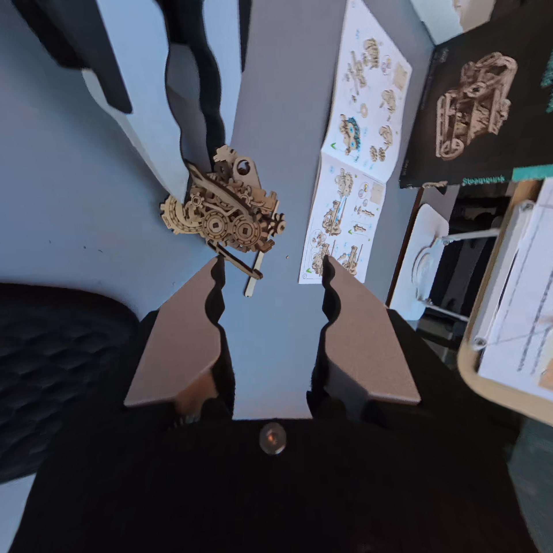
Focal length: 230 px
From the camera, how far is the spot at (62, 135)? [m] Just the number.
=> 0.140
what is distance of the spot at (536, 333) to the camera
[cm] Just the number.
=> 30.3
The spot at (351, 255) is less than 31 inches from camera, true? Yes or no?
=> yes
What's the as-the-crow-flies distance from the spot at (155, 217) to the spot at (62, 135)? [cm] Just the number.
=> 6.6
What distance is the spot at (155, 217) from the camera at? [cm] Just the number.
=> 18.0
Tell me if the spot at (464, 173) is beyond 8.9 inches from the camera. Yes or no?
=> yes
